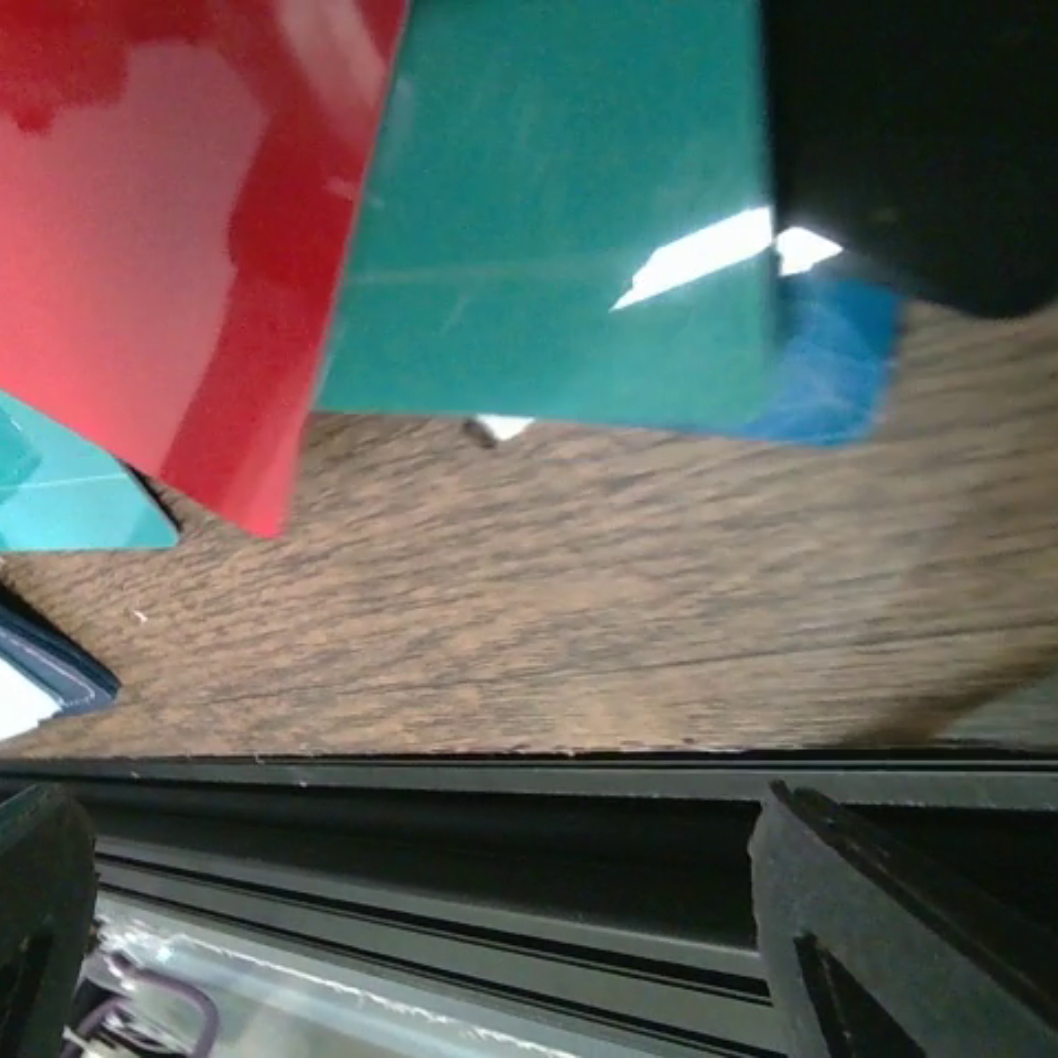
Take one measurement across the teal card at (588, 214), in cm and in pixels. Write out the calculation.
Physical size: about 2.7 cm
Endpoints: (360, 214), (770, 214)
Apparent size = 770 - 360 = 410 px
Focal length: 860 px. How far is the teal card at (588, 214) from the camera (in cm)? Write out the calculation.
Depth = focal length * physical size / apparent size = 860 * 2.7 / 410 = 5.7 cm
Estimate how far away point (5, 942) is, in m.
0.08
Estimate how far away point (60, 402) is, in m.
0.10
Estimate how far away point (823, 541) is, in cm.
6.6
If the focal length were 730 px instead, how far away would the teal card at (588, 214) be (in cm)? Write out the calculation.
Depth = focal length * physical size / apparent size = 730 * 2.7 / 410 = 4.8 cm
